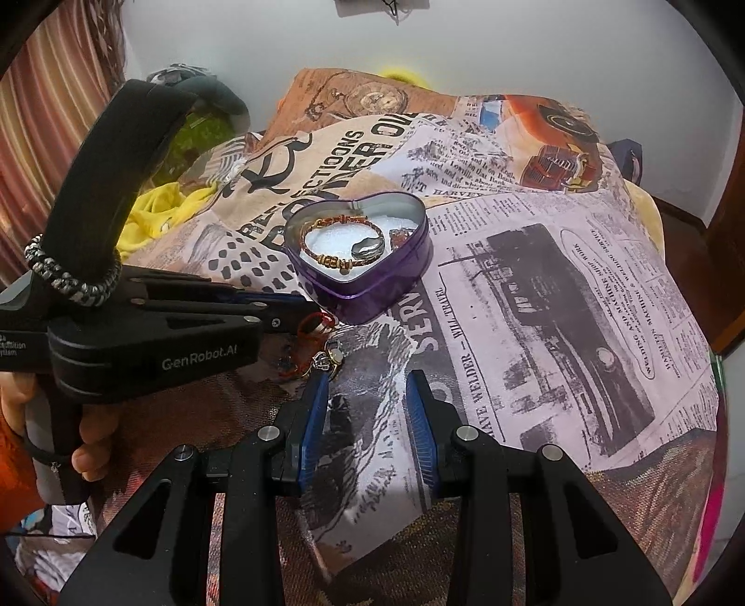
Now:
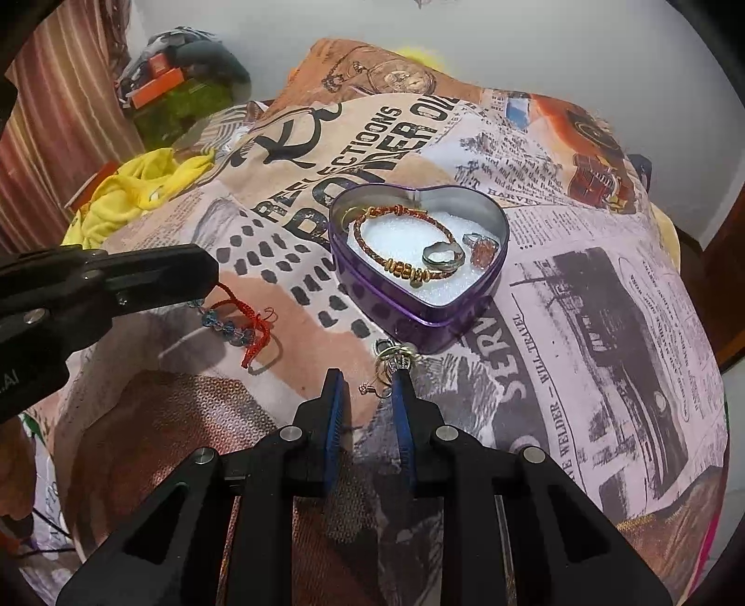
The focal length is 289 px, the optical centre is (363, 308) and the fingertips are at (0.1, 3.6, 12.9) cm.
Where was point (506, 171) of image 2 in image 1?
[452, 171]
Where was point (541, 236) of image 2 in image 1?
[477, 222]
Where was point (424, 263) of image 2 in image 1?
[352, 255]
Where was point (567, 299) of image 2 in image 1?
[495, 271]
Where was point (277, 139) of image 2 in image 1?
[258, 171]
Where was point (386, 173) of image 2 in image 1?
[340, 190]
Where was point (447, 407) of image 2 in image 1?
[368, 358]
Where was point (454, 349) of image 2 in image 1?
[380, 319]
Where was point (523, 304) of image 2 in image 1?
[447, 279]
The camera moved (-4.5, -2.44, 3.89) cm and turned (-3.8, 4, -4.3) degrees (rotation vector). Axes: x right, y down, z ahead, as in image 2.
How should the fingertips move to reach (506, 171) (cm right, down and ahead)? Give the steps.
Match in image 1: (452, 171)
Lens distortion: too large to triangulate
Depth ~ 20.9 cm
Right of the camera ~ 12.5 cm
Down from the camera ~ -12.0 cm
Offset = (right, down, depth) - fingertips = (12.5, -12.0, 20.9) - (0.1, 3.6, 12.9) = (12.4, -15.6, 8.0) cm
If I closed now, would that point be between the fingertips? no
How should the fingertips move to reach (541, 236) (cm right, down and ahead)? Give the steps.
Match in image 1: (477, 222)
Lens distortion: too large to triangulate
Depth ~ 17.2 cm
Right of the camera ~ 12.7 cm
Down from the camera ~ -5.1 cm
Offset = (right, down, depth) - fingertips = (12.7, -5.1, 17.2) - (0.1, 3.6, 12.9) = (12.6, -8.7, 4.3) cm
If I closed now, would that point be between the fingertips? no
